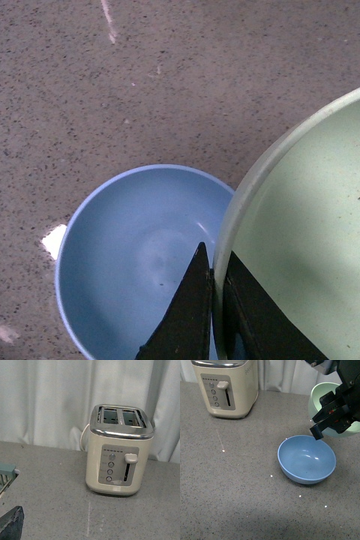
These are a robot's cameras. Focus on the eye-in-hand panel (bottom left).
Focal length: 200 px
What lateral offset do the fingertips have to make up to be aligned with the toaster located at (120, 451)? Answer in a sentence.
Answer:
In the left-right direction, the toaster located at (120, 451) is displaced from the claw by 6.9 centimetres to the right.
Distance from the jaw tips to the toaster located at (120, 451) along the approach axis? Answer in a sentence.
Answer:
The fingertips would come level with the toaster located at (120, 451) after a forward move of 34.0 centimetres.
